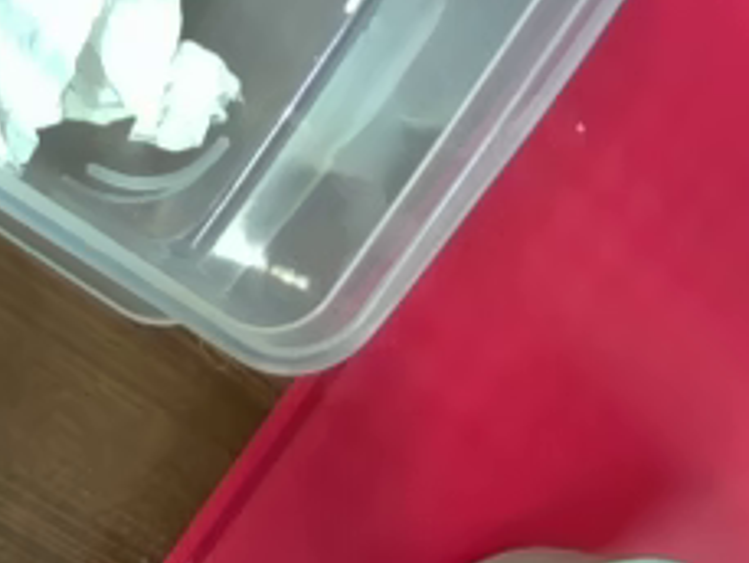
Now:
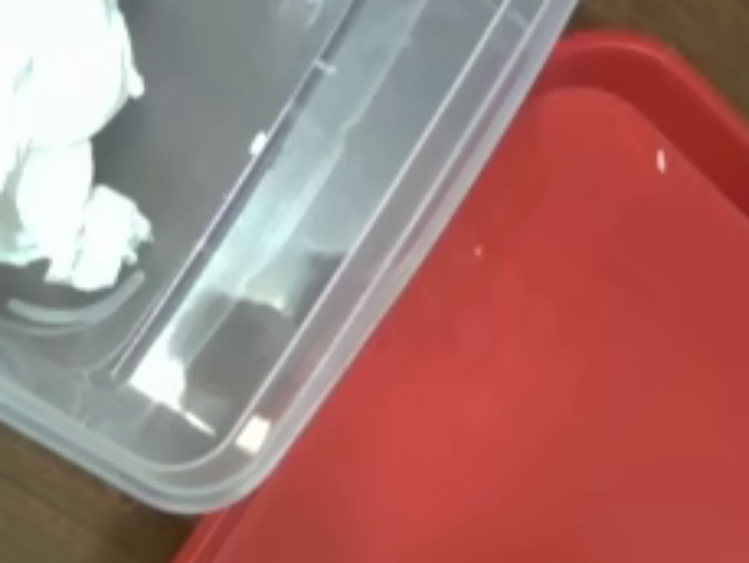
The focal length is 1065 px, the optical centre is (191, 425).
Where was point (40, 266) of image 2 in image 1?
[124, 125]
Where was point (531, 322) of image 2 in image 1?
[632, 207]
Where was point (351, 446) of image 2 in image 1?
[436, 332]
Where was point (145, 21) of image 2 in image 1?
out of view
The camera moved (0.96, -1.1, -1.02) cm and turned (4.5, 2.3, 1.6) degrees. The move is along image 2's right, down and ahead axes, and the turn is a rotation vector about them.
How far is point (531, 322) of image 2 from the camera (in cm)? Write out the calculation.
Match in image 1: (632, 207)
Lens distortion: small
Without the rotation = (632, 207) rotated by (-4.5, -2.3, -1.6) degrees = (572, 284)
Parallax in x = 572 - 531 = 41 px
Pixels from centre = 572 - 191 = 381 px
Depth = (focal length * move right - pixels from centre * move ahead) / parallax = (1065 * 0.96 - 381 * (-1.02)) / 41 = (1022.4 - (-388.62)) / 41 = 1411.02 / 41 = 34.4 cm
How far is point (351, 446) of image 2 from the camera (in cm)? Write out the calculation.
Match in image 1: (436, 332)
Lens distortion: small
Without the rotation = (436, 332) rotated by (-4.5, -2.3, -1.6) degrees = (389, 410)
Parallax in x = 389 - 351 = 38 px
Pixels from centre = 389 - 191 = 198 px
Depth = (focal length * move right - pixels from centre * move ahead) / parallax = (1065 * 0.96 - 198 * (-1.02)) / 38 = (1022.4 - (-201.96)) / 38 = 1224.36 / 38 = 32.2 cm
